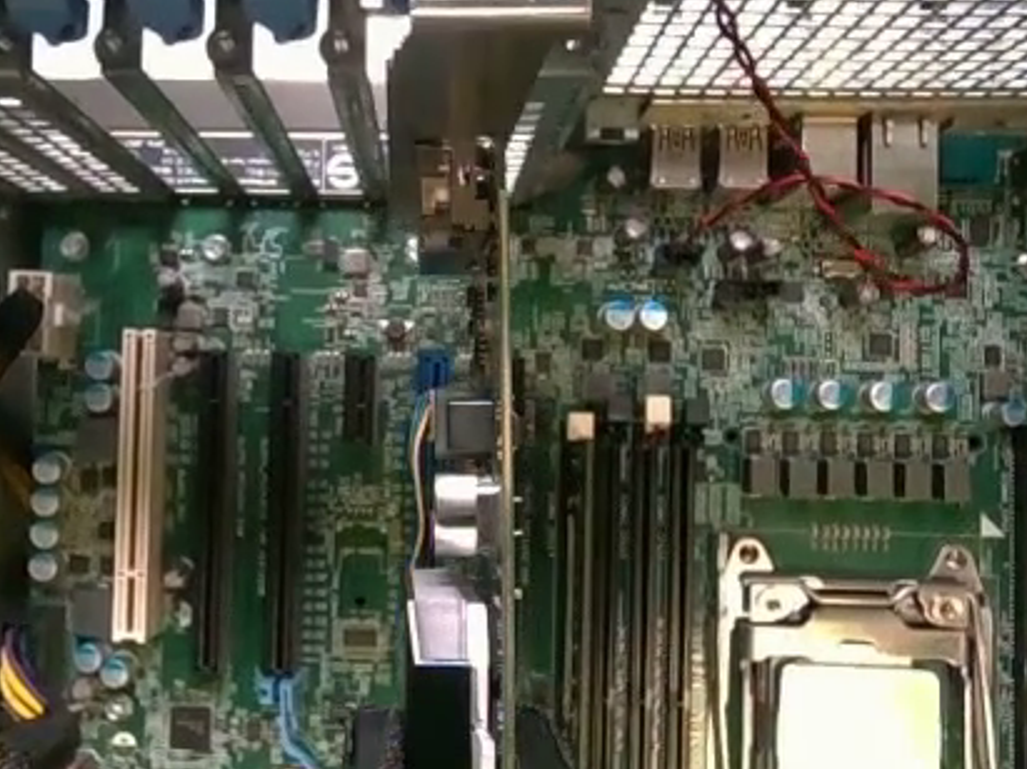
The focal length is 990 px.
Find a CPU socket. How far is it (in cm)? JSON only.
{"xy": [855, 715], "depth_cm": 26.1}
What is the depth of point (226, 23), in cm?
17.4
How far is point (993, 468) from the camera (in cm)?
26.9
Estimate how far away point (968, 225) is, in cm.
27.2
